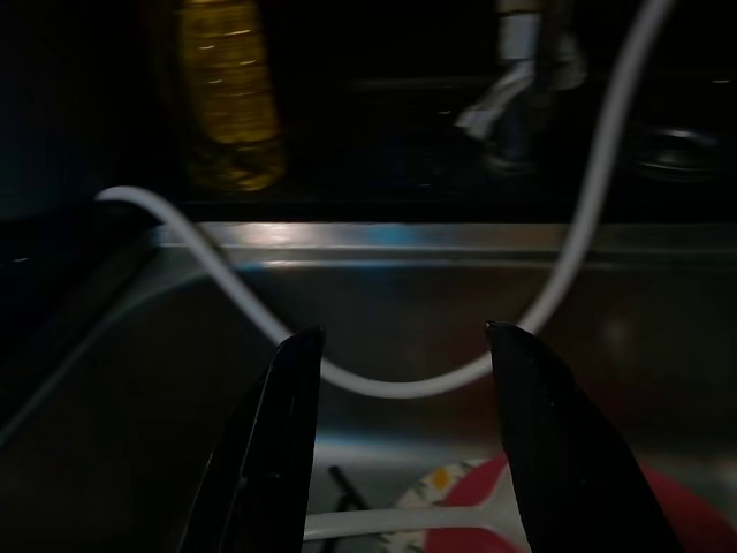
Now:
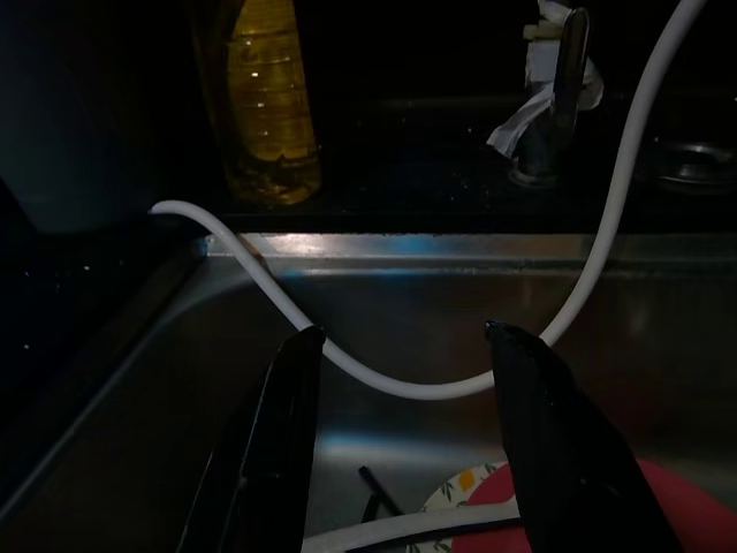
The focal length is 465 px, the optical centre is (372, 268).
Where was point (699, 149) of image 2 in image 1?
[682, 134]
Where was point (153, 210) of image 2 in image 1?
[100, 196]
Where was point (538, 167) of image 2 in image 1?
[514, 152]
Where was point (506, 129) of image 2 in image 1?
[480, 110]
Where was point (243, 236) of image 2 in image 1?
[201, 225]
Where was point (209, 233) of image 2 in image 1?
[161, 222]
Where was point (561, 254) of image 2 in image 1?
[538, 244]
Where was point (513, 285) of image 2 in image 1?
[488, 277]
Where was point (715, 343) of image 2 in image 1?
[694, 336]
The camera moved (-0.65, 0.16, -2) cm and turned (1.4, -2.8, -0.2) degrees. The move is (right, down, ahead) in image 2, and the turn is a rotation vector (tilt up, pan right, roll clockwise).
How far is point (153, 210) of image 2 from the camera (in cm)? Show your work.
Same point in image 1: (100, 196)
Lens distortion: small
Corrected for the turn = (100, 196) rotated by (-1.4, 2.8, 0.2) degrees = (131, 208)
Shift in x = 131 - 153 = -22 px
Pixels from centre = 131 - 372 = -241 px
Depth = (focal length * move right - pixels from centre * move ahead) / shift = (465 * (-0.65) - (-241) * (-2)) / (-22) = (-302.25 - 482) / (-22) = -784.25 / (-22) = 35.6 cm
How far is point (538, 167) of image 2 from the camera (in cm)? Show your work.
Same point in image 1: (514, 152)
Lens distortion: small
Corrected for the turn = (514, 152) rotated by (-1.4, 2.8, 0.2) degrees = (539, 163)
Shift in y = 163 - 167 = -4 px, too small to triangulate
Depth by eye ≈ 31.6 cm
